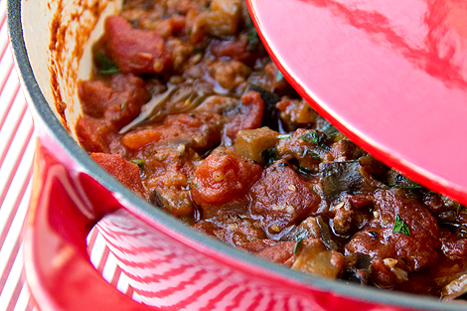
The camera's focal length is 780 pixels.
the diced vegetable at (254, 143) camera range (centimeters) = 28.2
